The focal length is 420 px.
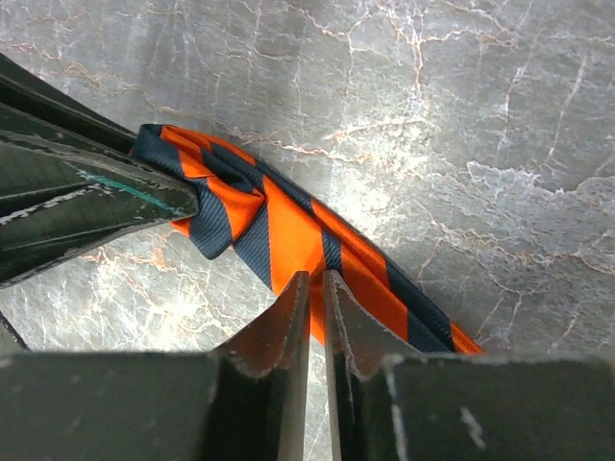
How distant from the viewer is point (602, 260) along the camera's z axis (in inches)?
4.37

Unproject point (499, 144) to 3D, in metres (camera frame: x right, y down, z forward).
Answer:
(0.057, -0.026, 0.121)

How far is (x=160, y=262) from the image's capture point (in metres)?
0.20

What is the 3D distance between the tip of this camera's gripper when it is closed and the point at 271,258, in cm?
2.2

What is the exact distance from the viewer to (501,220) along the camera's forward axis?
123mm

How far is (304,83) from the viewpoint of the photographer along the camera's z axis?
0.15 meters

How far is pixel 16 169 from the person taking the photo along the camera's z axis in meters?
0.13

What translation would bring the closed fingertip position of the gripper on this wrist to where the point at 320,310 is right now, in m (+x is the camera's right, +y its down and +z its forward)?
(0.002, 0.012, 0.002)

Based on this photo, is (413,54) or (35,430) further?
(413,54)

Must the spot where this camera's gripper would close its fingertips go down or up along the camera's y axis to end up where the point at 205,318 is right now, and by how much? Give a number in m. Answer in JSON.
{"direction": "down", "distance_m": 0.024}

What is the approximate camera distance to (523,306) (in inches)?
4.85

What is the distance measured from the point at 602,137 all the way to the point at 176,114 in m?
0.16

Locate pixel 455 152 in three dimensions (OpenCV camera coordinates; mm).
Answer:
(46, -24, 128)

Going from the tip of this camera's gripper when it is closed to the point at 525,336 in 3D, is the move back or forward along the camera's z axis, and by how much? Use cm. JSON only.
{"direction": "back", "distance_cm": 2.6}

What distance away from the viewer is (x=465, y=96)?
0.12m

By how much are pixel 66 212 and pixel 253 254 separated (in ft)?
0.22

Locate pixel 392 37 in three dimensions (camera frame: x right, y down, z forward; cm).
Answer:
(2.8, -6.2, 13.3)

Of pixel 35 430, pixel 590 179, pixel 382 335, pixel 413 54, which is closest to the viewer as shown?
pixel 35 430

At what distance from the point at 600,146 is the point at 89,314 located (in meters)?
0.26

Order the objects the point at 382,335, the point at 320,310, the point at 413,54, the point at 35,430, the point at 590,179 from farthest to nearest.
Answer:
the point at 320,310 > the point at 413,54 > the point at 590,179 > the point at 382,335 > the point at 35,430

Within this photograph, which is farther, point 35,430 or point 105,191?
point 105,191

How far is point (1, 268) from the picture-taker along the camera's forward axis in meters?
0.14

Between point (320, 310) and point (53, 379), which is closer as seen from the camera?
point (53, 379)

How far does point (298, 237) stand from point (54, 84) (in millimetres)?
178

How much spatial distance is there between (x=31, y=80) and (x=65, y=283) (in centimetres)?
15.0

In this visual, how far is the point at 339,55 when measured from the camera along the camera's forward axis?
144 millimetres
